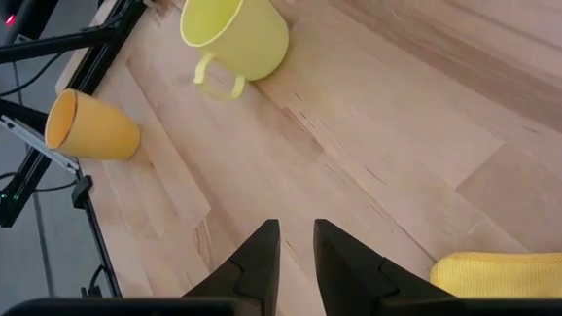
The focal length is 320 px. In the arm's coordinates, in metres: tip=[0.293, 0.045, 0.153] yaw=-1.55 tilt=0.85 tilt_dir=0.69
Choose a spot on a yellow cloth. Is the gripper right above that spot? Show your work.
Yellow cloth: at (511, 274)
Where the gripper would land: (411, 249)
Offset right in the picture ≈ 0.061 m
Offset up in the picture ≈ -0.018 m
Picture right, in the arm's axes = (cos(yaw), sin(yaw)) = (cos(-1.55), sin(-1.55)) = (0.021, -1.000)
Picture up, in the arm's axes = (-sin(yaw), cos(yaw)) = (1.000, 0.021)
Move = offset right × picture right + offset up × picture up = 0.061 × (0.021, -1.000) + (-0.018) × (1.000, 0.021) = (-0.017, -0.061) m
Target = tip + move = (0.293, 0.045) + (-0.017, -0.061) = (0.276, -0.016) m
Distance to move = √((-0.017)² + (-0.061)²) = 0.063 m
Lined up (within 0.02 m)? 0.063 ≥ 0.02, so no
